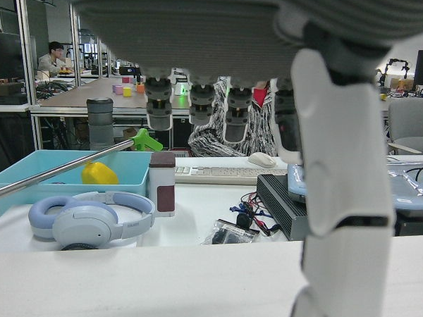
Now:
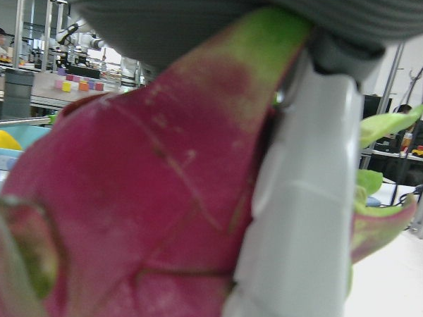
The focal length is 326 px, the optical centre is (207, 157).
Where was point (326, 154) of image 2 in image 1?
out of view
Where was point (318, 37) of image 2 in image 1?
moved
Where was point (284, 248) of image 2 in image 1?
out of view
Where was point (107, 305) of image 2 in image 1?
out of view
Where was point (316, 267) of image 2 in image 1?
out of view
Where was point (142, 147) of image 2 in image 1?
out of view
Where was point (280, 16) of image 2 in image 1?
out of view
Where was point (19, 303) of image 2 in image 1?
out of view
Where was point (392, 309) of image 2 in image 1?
out of view
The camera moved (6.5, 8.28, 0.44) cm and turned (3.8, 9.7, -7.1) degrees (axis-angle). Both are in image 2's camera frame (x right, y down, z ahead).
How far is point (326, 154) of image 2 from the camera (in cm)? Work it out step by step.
Match in image 1: out of view, so can't triangulate
Depth ≈ 6.9 cm
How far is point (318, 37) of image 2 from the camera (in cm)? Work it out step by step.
Match in image 1: it moved, so can't triangulate
Depth ≈ 7.5 cm
